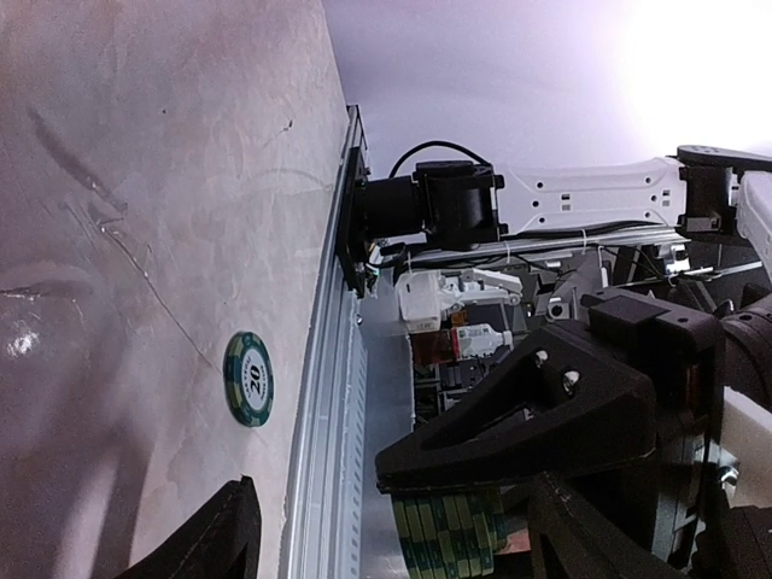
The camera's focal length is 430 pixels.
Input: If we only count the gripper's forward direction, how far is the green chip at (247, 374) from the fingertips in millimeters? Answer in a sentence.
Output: That'd be 70 mm.
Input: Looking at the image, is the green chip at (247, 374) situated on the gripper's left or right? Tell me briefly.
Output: Left, that's it.
